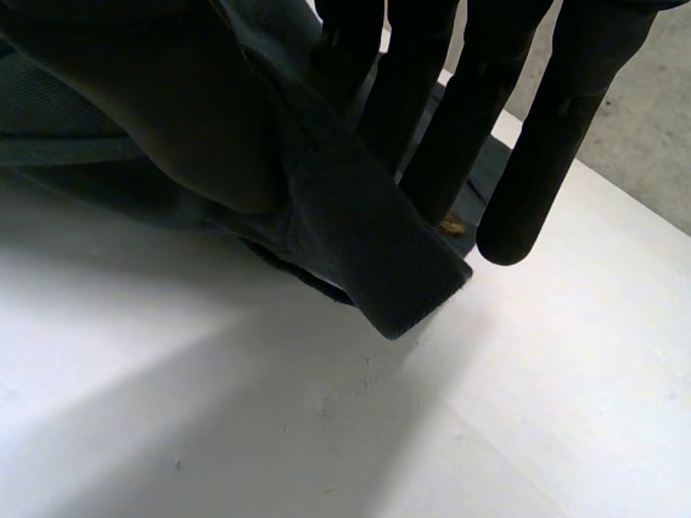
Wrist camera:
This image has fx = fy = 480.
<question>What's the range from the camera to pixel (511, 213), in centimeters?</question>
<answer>12.3</answer>
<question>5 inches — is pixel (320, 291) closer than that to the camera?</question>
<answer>No.</answer>
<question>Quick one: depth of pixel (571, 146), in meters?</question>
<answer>0.116</answer>
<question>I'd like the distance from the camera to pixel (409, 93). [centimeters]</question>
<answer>13.8</answer>
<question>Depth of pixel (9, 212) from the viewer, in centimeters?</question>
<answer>18.3</answer>
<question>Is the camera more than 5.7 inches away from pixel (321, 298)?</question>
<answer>Yes.</answer>
